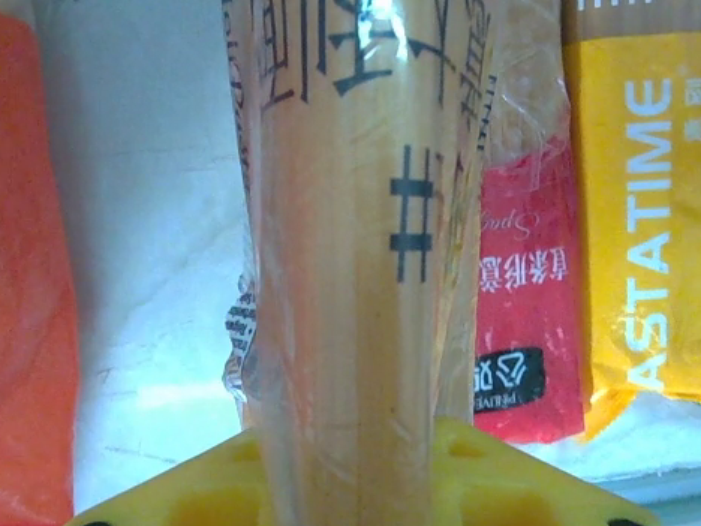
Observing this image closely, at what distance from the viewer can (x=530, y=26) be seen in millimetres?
190

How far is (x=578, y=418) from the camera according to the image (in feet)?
0.724

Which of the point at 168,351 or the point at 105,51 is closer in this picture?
the point at 105,51

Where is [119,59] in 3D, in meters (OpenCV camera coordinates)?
(-0.078, -0.068, 0.193)

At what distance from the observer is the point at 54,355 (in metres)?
0.174

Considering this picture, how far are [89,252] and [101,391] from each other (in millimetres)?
50

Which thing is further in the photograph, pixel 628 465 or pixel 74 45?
pixel 628 465

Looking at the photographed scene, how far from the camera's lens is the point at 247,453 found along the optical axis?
79mm

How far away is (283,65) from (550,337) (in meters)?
0.178

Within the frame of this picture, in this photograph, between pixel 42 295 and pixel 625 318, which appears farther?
pixel 625 318

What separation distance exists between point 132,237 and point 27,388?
60 millimetres

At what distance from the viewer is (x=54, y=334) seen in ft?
0.573

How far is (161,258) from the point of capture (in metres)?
0.207

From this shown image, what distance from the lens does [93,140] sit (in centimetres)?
19.6

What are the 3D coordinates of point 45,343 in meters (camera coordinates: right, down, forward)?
(-0.089, 0.023, 0.172)

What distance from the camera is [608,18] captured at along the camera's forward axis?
0.197 metres

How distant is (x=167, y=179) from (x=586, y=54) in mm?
152

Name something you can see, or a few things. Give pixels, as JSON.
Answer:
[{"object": "long tan-brown clear-film spaghetti pack", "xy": [361, 249]}]
